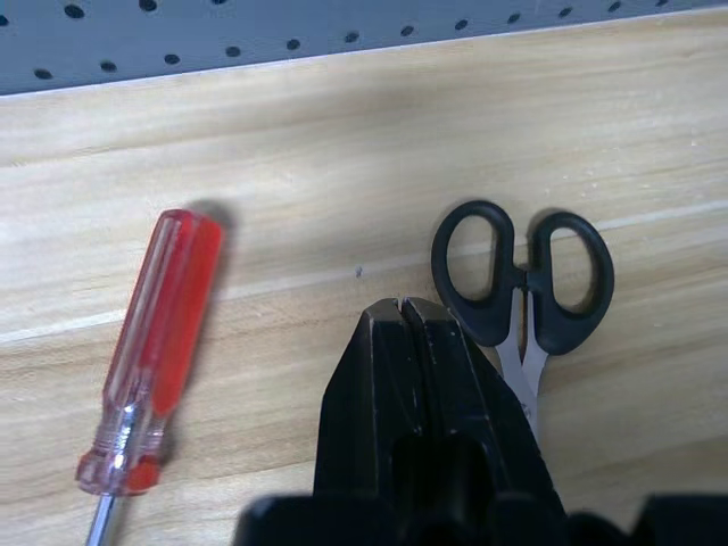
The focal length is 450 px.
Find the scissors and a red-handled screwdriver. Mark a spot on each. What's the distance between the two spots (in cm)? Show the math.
Scissors: at (557, 329), depth ≈ 15.2 cm
Red-handled screwdriver: at (152, 355), depth ≈ 13.4 cm
Gap across the image ≈ 13.1 cm
Depth gap = 15.2 - 13.4 = 1.8 cm
Total distance = sqrt(gap across the image^2 + depth gap^2) = sqrt(13.1^2 + 1.8^2) = 13.2 cm
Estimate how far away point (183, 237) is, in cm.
14.4
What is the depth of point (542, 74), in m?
0.19
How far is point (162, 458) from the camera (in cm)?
14.1
